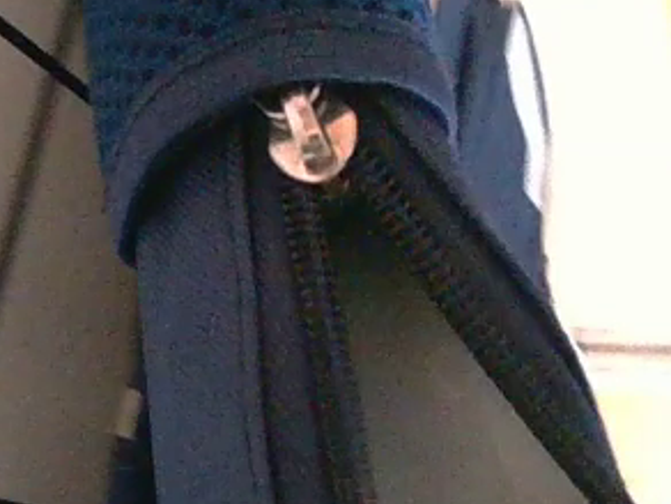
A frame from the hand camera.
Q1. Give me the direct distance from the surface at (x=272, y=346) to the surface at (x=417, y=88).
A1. 3 cm

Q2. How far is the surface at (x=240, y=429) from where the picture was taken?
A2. 9 cm

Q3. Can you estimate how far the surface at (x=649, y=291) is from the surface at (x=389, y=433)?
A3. 62 cm

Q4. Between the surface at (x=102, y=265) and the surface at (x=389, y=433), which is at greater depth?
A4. the surface at (x=102, y=265)

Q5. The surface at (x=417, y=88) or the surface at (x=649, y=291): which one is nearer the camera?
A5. the surface at (x=417, y=88)

